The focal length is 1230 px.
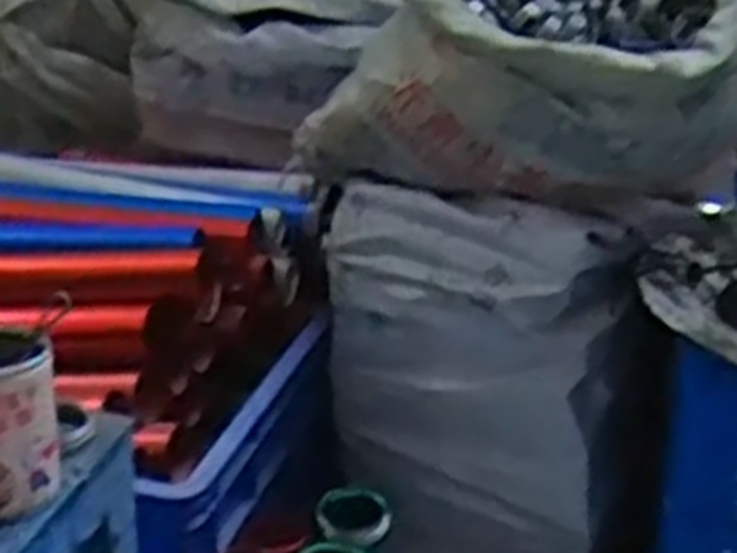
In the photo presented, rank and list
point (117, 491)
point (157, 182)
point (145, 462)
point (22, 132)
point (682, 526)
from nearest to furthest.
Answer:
point (117, 491) < point (145, 462) < point (682, 526) < point (157, 182) < point (22, 132)

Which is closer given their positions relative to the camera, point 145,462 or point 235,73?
point 145,462

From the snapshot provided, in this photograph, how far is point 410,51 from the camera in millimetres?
1198

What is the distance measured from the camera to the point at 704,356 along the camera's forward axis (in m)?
1.081

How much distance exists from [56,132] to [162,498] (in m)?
0.959

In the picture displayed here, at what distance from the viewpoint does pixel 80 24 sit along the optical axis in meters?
1.758

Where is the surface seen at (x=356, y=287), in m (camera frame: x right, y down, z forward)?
(-0.012, 0.011, 1.266)

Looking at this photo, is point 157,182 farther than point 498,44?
Yes

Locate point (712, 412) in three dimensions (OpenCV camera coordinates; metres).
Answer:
(0.316, 0.125, 1.112)

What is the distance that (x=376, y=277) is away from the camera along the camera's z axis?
1255mm

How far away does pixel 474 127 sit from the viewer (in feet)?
3.887

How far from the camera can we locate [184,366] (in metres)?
1.158

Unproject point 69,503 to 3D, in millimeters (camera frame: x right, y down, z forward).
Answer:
(-202, 154, 865)

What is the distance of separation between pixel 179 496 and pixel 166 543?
42mm

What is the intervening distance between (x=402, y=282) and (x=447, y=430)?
162 millimetres

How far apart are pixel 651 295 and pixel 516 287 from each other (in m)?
0.146

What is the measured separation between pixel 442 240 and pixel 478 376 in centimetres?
14.2

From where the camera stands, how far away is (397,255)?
4.088 ft

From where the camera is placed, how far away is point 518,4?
4.117ft

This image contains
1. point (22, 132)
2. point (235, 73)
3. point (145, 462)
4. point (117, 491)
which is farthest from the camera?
point (22, 132)

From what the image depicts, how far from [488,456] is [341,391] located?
0.167 metres

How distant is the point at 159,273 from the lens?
3.545 ft

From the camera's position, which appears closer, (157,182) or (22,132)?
(157,182)
